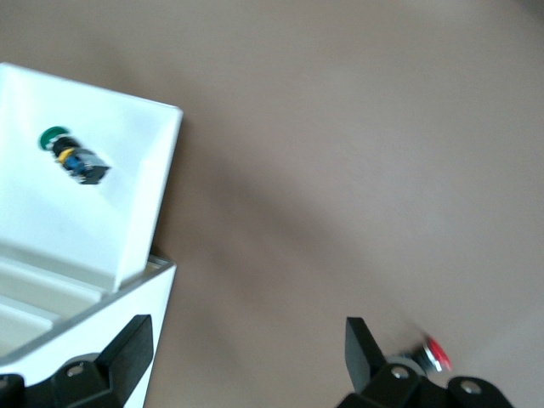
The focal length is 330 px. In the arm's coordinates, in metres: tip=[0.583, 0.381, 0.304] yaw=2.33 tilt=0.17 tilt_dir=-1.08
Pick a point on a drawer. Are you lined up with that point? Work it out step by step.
Drawer: pixel (127, 205)
Where the gripper would land: (300, 232)
Error right in the image: about -0.220 m
Error up in the image: about 0.042 m
Image right, in the arm's axes = (cos(yaw), sin(yaw)) = (cos(2.33), sin(2.33)) = (-0.688, 0.725)
Image up, in the arm's axes = (-sin(yaw), cos(yaw)) = (-0.725, -0.688)
Move = error right * image right + error up * image up = -0.220 * (-0.688, 0.725) + 0.042 * (-0.725, -0.688) = (0.121, -0.188) m
Target = tip + move = (0.583, 0.381) + (0.121, -0.188) = (0.704, 0.193) m
Distance to move = sqrt(0.121^2 + (-0.188)^2) = 0.224 m
Lined up (within 0.02 m)? 0.224 >= 0.02, so no
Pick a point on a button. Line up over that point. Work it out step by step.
Button: pixel (72, 154)
Where the gripper would land: (300, 232)
Error right in the image: about -0.266 m
Error up in the image: about 0.108 m
Image right, in the arm's axes = (cos(yaw), sin(yaw)) = (cos(2.33), sin(2.33)) = (-0.688, 0.725)
Image up, in the arm's axes = (-sin(yaw), cos(yaw)) = (-0.725, -0.688)
Move = error right * image right + error up * image up = -0.266 * (-0.688, 0.725) + 0.108 * (-0.725, -0.688) = (0.105, -0.267) m
Target = tip + move = (0.583, 0.381) + (0.105, -0.267) = (0.688, 0.114) m
Distance to move = sqrt(0.105^2 + (-0.267)^2) = 0.287 m
Lined up before the move (within 0.02 m)? 0.287 >= 0.02, so no
